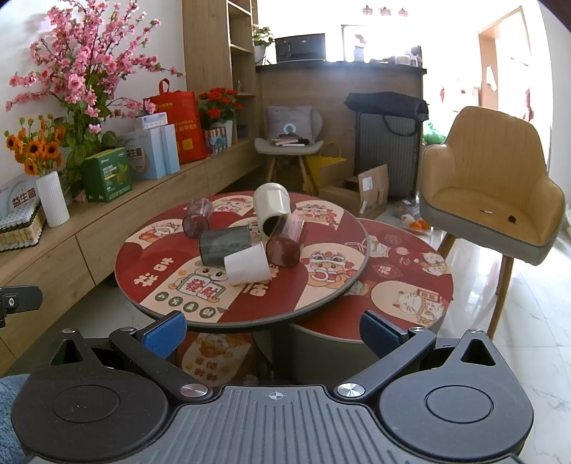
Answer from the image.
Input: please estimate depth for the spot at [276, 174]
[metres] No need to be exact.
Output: 1.96 m
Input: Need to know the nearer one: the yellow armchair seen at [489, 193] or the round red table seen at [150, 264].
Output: The round red table
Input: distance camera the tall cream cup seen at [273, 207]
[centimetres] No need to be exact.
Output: 53 cm
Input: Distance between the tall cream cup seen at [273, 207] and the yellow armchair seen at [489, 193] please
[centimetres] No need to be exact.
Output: 94 cm
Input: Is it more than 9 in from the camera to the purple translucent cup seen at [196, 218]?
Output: Yes
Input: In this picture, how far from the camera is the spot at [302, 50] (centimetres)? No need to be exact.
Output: 165 cm
